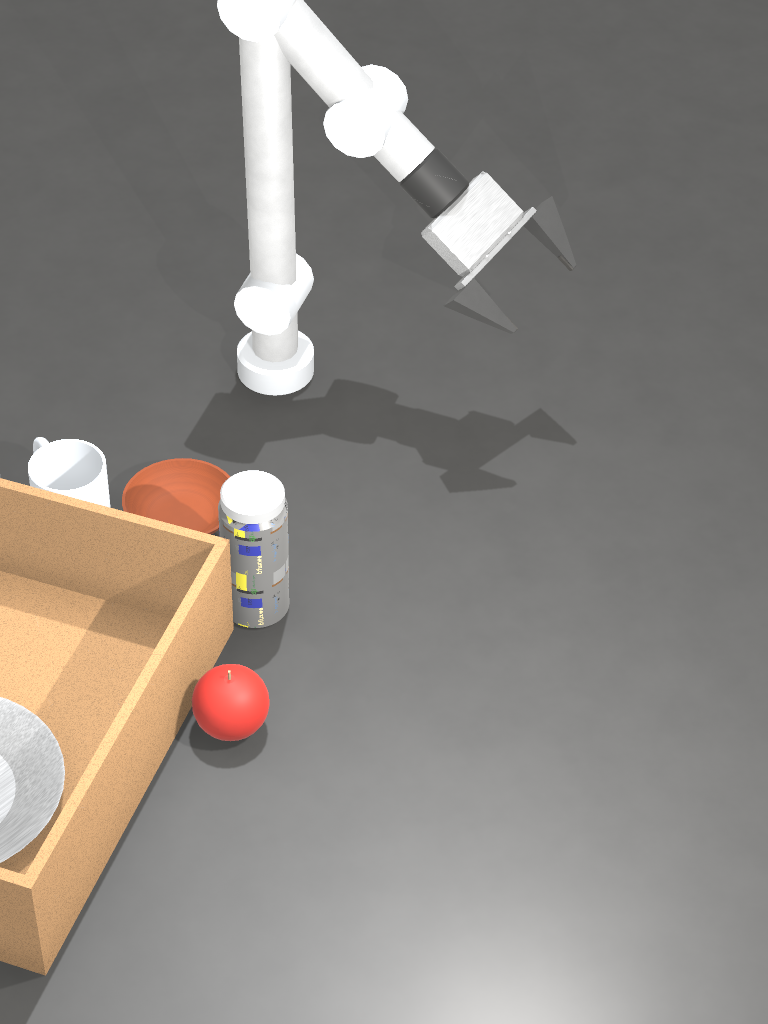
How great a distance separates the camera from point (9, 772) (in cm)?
179.9

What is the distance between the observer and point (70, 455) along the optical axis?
2012mm

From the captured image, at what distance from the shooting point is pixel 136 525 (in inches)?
73.36

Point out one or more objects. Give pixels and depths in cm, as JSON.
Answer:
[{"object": "bowl", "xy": [177, 493], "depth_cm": 205.5}]

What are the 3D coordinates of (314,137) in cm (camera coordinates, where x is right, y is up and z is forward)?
(-8.4, 45.5, 250.6)

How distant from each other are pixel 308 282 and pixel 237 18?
1.104 feet

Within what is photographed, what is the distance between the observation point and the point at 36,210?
2.390 m

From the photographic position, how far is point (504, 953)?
168.7cm

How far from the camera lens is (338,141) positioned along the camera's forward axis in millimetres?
1959

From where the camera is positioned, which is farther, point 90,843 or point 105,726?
point 105,726

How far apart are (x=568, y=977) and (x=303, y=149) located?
3.868 feet

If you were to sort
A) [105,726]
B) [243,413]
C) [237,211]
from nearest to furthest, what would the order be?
[105,726] → [243,413] → [237,211]

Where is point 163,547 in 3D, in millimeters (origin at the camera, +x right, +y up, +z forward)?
(-200, -32, 1871)

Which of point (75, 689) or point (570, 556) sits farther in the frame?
point (570, 556)

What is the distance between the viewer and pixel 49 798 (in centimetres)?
176.4

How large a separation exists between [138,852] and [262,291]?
0.612m

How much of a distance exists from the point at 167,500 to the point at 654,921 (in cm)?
65.5

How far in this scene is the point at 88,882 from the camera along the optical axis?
170.8cm
